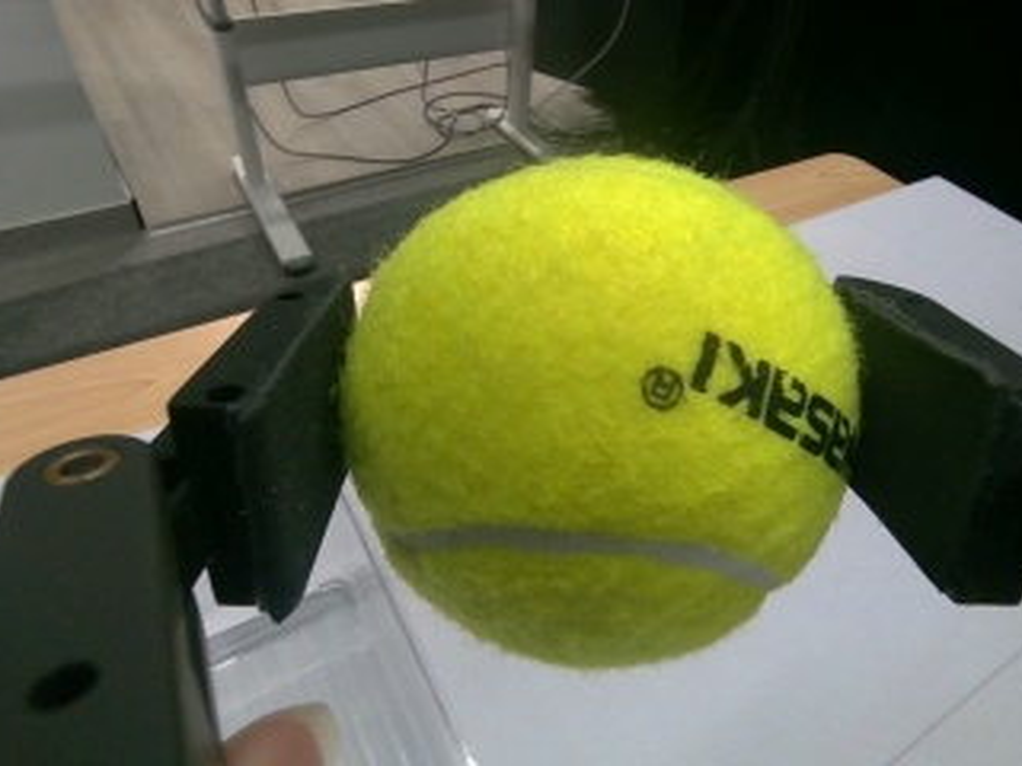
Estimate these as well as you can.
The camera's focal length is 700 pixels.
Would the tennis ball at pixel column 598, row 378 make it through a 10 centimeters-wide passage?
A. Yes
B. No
A
